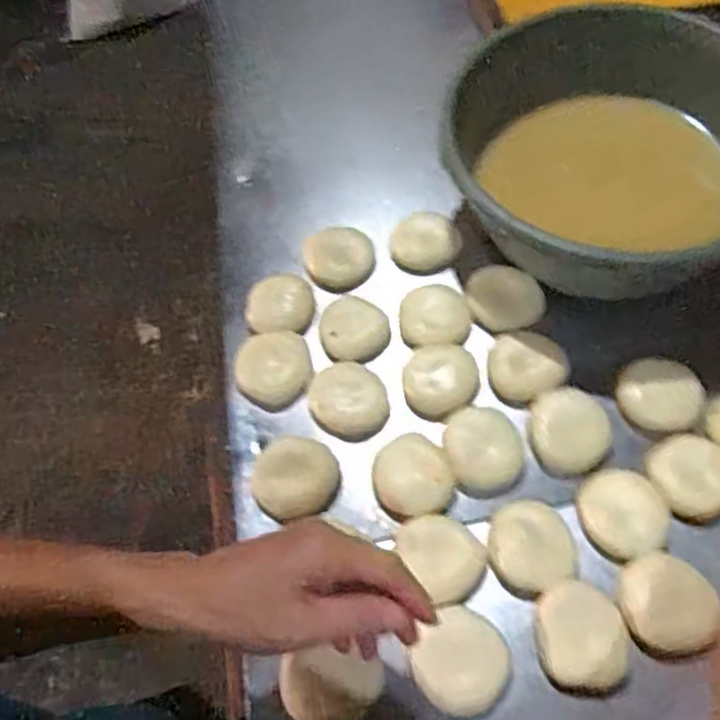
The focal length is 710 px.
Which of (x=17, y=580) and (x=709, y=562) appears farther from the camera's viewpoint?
(x=709, y=562)

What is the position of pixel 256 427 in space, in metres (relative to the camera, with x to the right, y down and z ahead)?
(-0.087, 0.055, 0.619)

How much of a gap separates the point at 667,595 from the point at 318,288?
0.381 m

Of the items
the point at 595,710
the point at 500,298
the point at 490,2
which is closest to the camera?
the point at 595,710

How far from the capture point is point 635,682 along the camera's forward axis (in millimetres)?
474

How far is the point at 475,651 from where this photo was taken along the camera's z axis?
1.600 feet

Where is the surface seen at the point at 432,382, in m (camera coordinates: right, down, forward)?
(0.061, 0.017, 0.577)

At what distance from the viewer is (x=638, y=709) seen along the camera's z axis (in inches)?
18.45

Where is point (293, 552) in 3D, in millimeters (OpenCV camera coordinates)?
(-34, 102, 392)

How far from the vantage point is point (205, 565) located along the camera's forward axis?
0.400m

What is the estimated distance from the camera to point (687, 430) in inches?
21.88

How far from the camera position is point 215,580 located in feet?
1.283

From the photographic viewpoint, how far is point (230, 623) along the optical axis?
384 millimetres

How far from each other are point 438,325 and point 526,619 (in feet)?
0.815

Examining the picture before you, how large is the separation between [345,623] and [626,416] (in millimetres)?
299

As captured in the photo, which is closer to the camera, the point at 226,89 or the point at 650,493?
the point at 650,493

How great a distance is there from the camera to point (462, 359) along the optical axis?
592mm

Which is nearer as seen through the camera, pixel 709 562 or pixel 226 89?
pixel 709 562

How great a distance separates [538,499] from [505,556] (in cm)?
5.7

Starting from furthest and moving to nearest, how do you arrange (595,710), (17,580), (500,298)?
(500,298)
(595,710)
(17,580)

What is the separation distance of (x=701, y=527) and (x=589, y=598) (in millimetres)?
107

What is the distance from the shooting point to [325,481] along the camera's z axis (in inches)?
22.64

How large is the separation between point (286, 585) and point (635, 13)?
55.5cm
